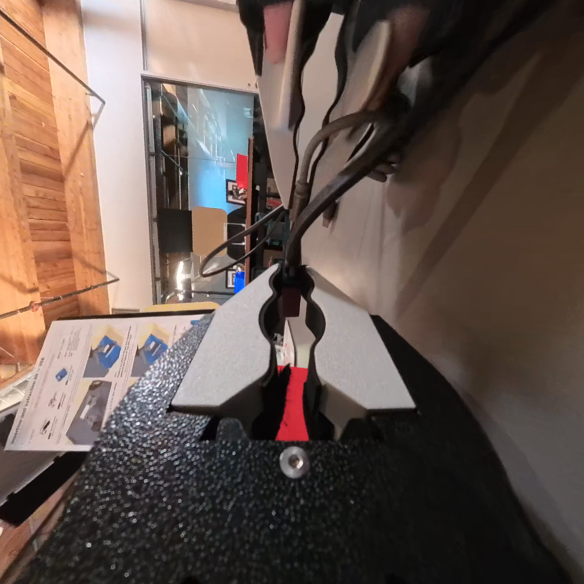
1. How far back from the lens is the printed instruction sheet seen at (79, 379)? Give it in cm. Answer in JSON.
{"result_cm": 56.0}
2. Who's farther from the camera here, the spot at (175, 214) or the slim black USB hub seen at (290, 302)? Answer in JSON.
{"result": "spot at (175, 214)"}
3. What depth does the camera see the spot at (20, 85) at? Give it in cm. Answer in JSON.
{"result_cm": 269.5}
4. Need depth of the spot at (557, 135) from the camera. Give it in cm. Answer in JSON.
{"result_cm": 6.7}
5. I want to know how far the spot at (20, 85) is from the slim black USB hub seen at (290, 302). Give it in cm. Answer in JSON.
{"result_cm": 454.5}
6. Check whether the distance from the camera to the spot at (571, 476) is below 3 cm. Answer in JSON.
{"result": false}
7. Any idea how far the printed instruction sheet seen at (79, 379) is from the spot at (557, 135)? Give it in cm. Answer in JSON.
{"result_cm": 78.4}
